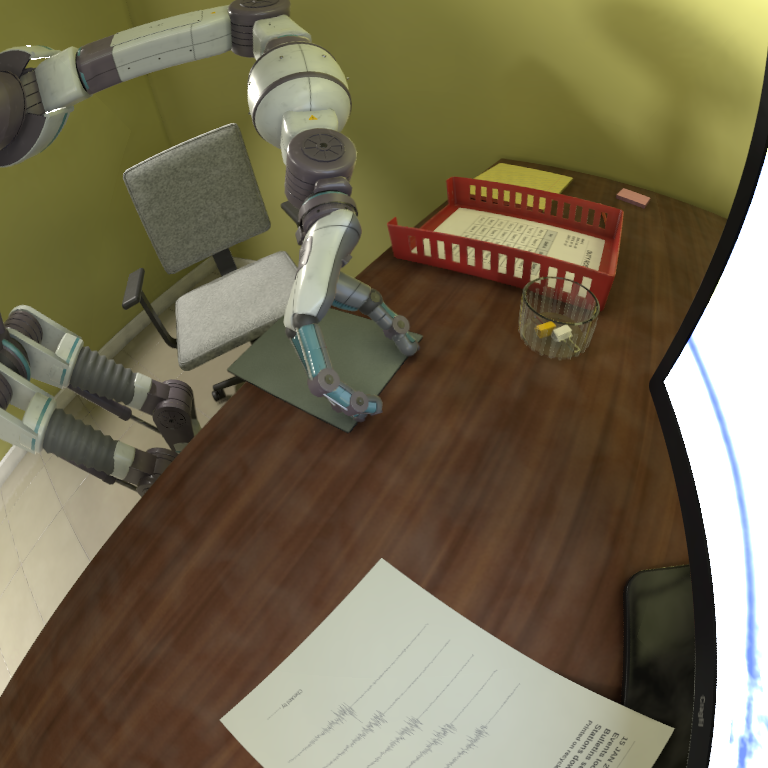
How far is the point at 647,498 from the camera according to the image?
279 millimetres

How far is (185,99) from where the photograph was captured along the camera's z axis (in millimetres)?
1342

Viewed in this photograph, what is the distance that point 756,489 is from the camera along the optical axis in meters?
0.126

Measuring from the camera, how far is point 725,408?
0.165 meters

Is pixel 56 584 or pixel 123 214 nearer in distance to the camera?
pixel 56 584

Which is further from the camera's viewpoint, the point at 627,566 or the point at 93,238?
the point at 93,238

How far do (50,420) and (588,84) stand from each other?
1.424 meters

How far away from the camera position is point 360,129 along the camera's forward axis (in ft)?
3.638

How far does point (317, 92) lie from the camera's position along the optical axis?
1.166ft

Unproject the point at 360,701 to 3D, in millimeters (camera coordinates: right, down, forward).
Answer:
(-18, 240, 212)

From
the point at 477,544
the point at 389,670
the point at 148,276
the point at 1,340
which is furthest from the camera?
the point at 148,276

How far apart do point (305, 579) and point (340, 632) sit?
56 mm

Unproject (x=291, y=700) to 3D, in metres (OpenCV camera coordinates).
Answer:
(-0.073, 0.249, 0.214)

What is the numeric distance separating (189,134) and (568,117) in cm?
185.8

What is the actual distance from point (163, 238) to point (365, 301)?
1.083 meters

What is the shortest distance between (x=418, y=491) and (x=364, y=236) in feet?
4.499

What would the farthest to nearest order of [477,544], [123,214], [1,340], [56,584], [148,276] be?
[148,276], [123,214], [56,584], [1,340], [477,544]

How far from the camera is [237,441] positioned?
39.2 centimetres

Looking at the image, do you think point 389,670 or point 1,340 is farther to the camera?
point 1,340

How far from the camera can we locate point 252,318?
1.043 meters

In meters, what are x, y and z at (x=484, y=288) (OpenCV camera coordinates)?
(0.143, -0.136, 0.509)

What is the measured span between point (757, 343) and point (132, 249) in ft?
8.081

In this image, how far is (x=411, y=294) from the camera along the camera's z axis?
20.49 inches
